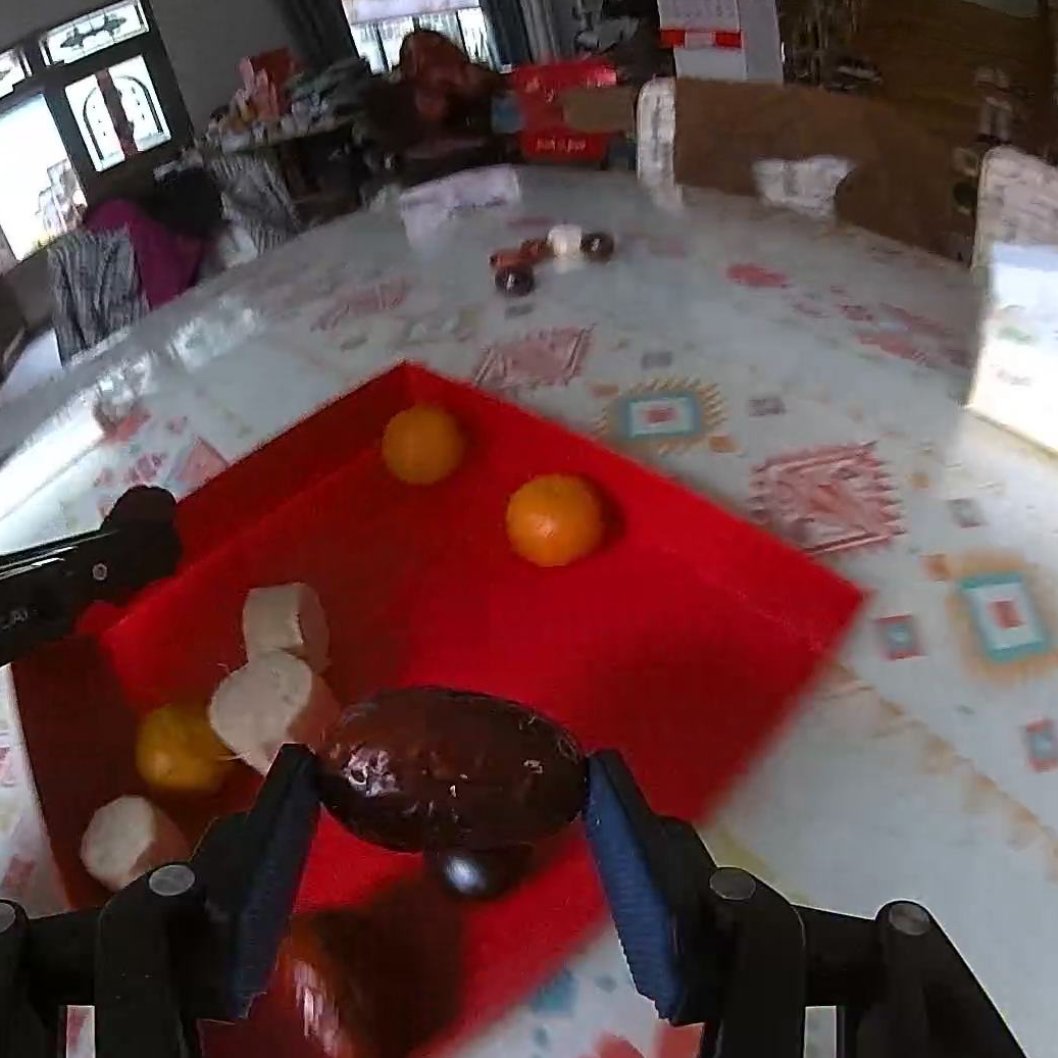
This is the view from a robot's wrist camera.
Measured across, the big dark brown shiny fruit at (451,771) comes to 3 cm.
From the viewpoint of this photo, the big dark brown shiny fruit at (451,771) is 10 cm away.
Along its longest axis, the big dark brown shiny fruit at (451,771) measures 5 cm.
